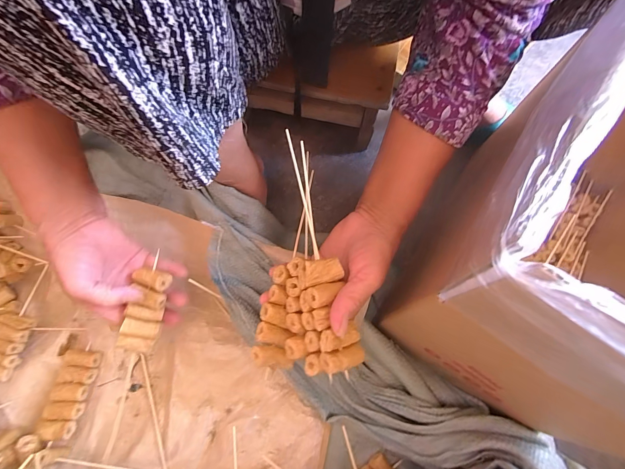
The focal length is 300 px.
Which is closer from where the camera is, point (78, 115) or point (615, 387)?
point (615, 387)

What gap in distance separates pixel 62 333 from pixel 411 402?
0.47 m

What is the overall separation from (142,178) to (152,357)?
0.929 ft

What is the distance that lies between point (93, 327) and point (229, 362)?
200mm

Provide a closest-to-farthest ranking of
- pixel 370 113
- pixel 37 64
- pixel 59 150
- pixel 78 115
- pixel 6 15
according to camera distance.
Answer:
pixel 6 15
pixel 37 64
pixel 78 115
pixel 59 150
pixel 370 113

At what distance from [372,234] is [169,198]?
0.36 m

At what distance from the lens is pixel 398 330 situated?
0.35 m

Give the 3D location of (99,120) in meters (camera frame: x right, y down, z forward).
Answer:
(-0.140, -0.075, 0.199)

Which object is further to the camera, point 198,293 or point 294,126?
point 294,126

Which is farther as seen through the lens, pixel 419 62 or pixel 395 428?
pixel 395 428

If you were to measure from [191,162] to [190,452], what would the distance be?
36.3 centimetres

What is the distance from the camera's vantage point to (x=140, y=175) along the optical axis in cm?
50.6

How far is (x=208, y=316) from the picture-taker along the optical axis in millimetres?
413

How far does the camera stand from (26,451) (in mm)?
348

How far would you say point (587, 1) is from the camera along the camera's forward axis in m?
0.32

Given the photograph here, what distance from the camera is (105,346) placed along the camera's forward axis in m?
0.42

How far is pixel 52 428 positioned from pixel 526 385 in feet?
1.67

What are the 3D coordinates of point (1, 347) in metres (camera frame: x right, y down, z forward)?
(-0.397, 0.143, 0.389)

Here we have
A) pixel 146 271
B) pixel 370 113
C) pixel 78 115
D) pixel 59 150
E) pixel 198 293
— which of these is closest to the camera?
pixel 78 115

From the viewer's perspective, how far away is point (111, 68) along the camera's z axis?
147 mm

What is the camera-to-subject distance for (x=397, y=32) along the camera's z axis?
37.7cm

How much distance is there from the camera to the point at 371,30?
37.7 cm

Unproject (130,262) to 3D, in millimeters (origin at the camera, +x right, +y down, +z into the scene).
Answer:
(-209, 32, 351)
